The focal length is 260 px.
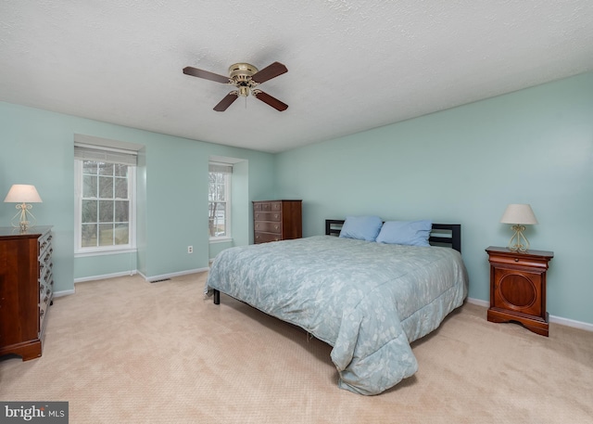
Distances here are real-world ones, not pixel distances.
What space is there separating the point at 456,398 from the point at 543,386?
0.63m

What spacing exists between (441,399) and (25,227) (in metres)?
3.65

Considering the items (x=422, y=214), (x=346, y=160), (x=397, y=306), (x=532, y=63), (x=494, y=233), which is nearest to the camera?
(x=397, y=306)

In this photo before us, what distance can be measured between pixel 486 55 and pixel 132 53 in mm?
2878

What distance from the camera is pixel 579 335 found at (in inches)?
93.0

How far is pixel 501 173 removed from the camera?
116 inches

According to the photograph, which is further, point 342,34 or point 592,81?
point 592,81

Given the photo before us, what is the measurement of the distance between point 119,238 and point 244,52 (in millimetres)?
4028

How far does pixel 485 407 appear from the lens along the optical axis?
4.92 ft

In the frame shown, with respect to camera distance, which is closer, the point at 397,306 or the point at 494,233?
the point at 397,306

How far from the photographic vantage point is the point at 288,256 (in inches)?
99.9

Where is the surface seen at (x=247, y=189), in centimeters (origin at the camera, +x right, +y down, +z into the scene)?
(-102, -47, 547)

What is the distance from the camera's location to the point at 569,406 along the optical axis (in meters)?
1.51

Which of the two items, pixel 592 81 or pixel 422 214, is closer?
pixel 592 81

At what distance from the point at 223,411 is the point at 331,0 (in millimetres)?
2501

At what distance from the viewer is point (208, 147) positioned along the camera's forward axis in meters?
4.89

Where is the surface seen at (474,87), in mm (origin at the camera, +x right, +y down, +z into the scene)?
(1864, -1298, 2729)

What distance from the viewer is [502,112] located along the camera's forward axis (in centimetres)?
293

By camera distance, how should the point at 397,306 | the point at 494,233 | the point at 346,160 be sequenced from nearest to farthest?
the point at 397,306 → the point at 494,233 → the point at 346,160

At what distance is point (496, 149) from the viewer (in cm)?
298

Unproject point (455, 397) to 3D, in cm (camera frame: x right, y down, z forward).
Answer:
(96, 112, 158)

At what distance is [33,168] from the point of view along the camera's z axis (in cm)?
327

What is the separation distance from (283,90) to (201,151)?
2.58 m
